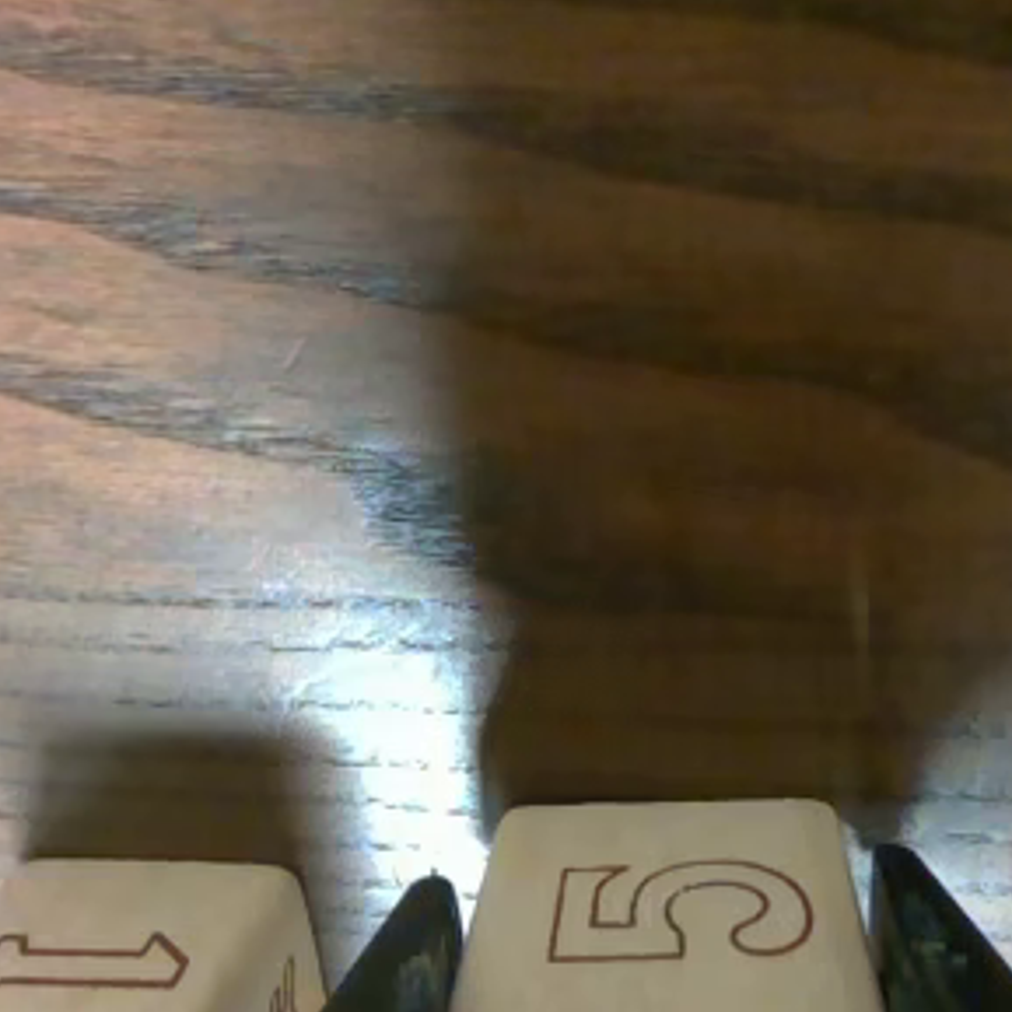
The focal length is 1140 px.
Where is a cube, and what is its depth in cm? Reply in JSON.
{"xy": [663, 1010], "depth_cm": 7.8}
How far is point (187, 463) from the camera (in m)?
0.10
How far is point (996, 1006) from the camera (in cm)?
6.8
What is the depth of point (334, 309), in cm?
8.9
